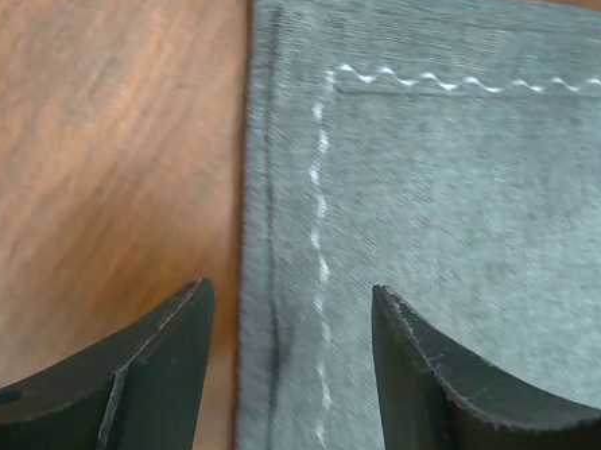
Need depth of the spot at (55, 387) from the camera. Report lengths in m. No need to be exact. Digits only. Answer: 0.08
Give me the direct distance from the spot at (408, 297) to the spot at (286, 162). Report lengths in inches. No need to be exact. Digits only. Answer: 3
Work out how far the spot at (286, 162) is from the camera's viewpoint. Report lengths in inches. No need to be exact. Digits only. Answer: 7
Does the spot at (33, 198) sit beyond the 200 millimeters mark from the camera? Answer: Nope.
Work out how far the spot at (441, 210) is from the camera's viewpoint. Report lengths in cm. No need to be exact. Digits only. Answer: 21
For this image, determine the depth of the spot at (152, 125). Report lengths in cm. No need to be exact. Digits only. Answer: 17
